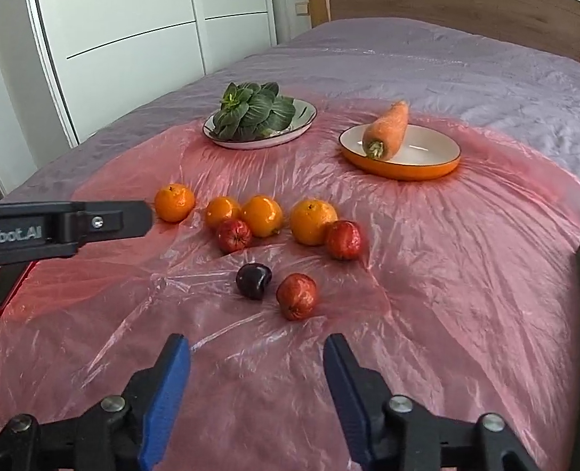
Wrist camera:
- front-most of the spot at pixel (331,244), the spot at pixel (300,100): spot at pixel (331,244)
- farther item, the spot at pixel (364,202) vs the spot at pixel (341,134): spot at pixel (341,134)
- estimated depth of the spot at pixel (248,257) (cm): 28.8
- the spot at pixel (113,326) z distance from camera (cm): 23.0
